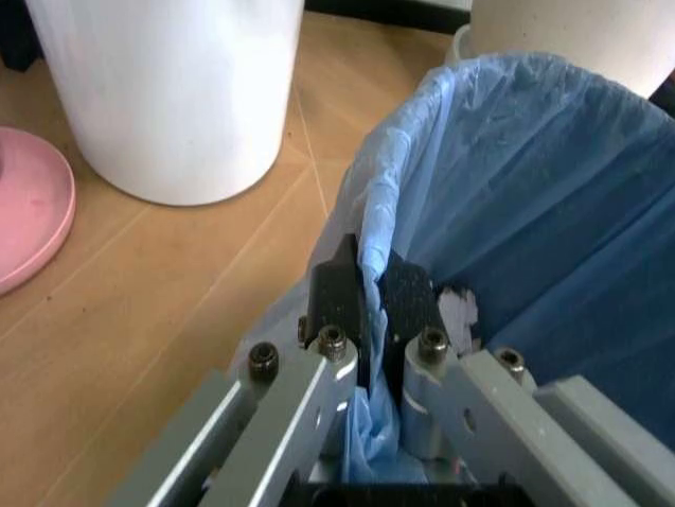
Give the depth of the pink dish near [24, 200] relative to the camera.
0.453 m
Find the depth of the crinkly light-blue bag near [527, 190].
0.188 m
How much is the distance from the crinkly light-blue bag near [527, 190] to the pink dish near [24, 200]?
0.588 m
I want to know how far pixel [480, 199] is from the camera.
0.195 m
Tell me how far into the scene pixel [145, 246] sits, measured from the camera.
0.478 m
